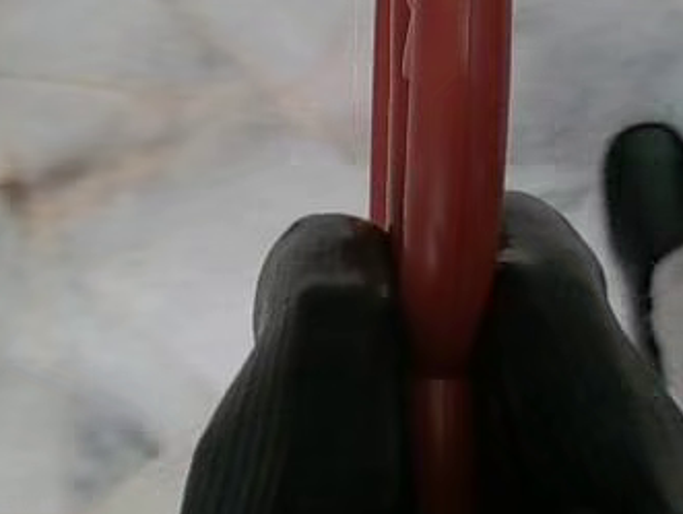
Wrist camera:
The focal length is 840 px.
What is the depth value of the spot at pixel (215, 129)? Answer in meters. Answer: The depth is 0.670 meters.
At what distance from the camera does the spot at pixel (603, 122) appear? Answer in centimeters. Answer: 60.6 centimeters.
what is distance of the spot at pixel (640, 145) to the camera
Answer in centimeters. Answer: 58.4 centimeters, roughly.
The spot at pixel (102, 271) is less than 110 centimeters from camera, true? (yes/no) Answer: Yes.
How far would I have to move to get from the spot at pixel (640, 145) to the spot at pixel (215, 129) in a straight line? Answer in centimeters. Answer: Somewhere around 32.9 centimeters.
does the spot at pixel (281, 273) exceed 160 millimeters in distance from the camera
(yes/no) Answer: No.
